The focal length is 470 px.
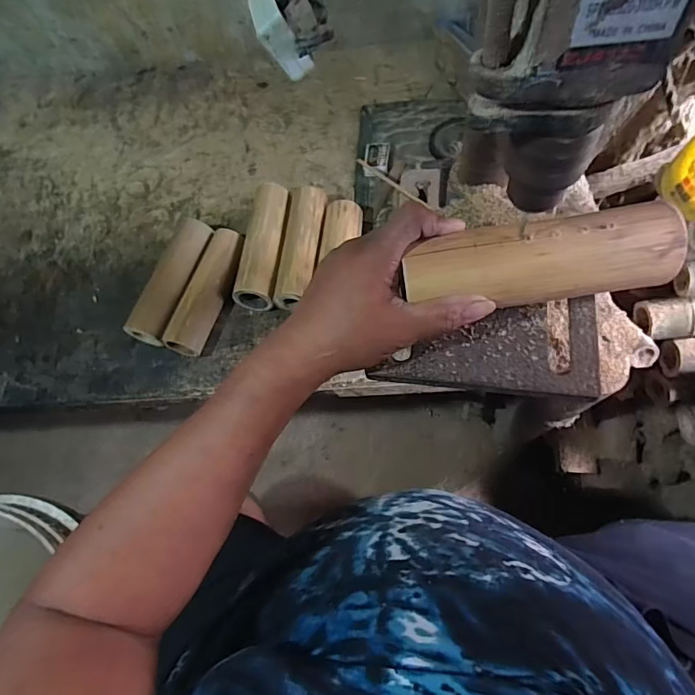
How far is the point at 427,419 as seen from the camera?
3.518 ft

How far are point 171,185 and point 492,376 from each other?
64.9cm

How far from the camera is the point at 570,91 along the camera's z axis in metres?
0.18

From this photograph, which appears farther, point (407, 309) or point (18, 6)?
point (18, 6)

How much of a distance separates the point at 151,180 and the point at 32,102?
1.158 feet

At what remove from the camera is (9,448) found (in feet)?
3.90

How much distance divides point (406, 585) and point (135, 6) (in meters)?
0.99

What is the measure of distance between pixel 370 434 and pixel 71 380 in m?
0.65

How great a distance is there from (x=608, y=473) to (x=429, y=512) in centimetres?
58.5

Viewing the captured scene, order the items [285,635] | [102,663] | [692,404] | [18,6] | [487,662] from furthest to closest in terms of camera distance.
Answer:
1. [18,6]
2. [692,404]
3. [285,635]
4. [487,662]
5. [102,663]

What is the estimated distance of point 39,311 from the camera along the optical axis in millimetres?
693

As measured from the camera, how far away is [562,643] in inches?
11.95

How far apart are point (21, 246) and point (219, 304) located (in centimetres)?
37.7

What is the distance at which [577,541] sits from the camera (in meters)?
0.58

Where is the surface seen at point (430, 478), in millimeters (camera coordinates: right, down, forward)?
(187, 293, 1043)

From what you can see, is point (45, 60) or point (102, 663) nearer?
point (102, 663)

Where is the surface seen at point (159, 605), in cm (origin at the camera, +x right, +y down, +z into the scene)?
(-11.8, 16.3, 29.3)

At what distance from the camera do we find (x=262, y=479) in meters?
1.08

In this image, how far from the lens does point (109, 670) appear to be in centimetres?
25.5

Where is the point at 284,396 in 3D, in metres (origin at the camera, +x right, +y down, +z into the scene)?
(-0.042, 0.033, 0.306)

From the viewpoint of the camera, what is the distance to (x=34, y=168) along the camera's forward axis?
800 millimetres

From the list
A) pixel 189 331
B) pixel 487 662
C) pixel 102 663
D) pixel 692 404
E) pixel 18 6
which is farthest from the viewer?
pixel 18 6

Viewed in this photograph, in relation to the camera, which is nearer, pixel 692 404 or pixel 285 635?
pixel 285 635
